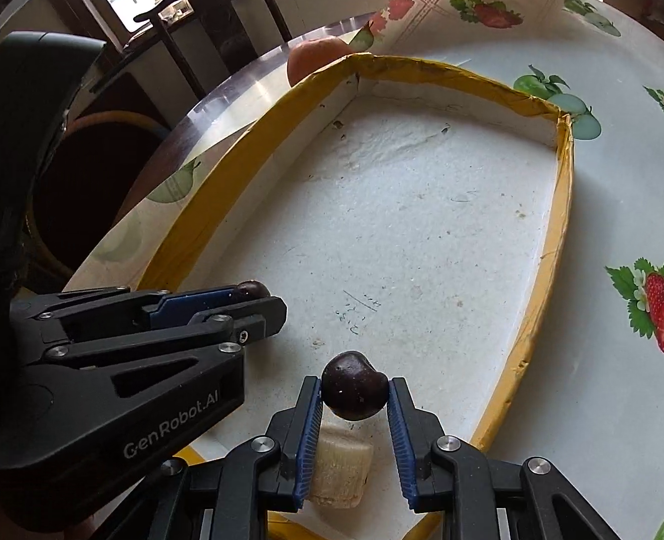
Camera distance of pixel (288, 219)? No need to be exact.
0.20m
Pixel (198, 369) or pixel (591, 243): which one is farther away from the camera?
pixel (591, 243)
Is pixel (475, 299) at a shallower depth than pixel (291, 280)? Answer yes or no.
yes
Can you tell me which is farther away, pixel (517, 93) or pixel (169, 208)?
pixel (169, 208)
